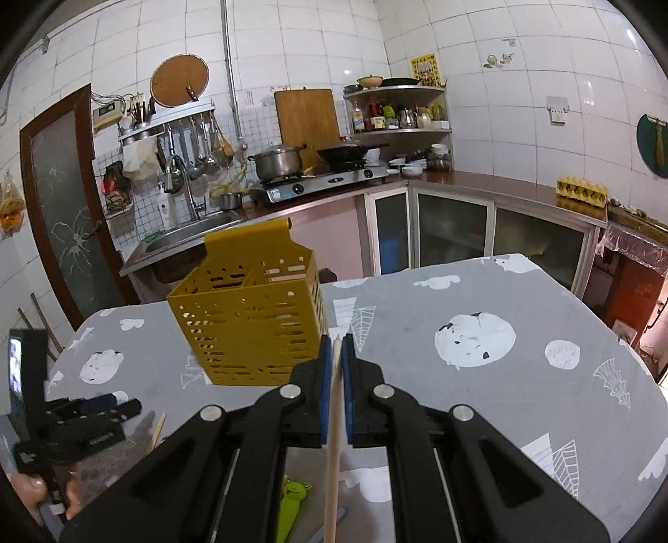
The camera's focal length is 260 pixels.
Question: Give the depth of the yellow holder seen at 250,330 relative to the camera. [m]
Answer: 0.233

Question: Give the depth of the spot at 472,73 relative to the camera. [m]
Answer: 1.123

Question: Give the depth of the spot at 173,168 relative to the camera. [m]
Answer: 1.078

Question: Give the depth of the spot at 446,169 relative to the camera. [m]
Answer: 1.618

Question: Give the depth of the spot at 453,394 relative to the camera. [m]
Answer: 0.220

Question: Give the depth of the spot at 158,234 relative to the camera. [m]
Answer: 1.181

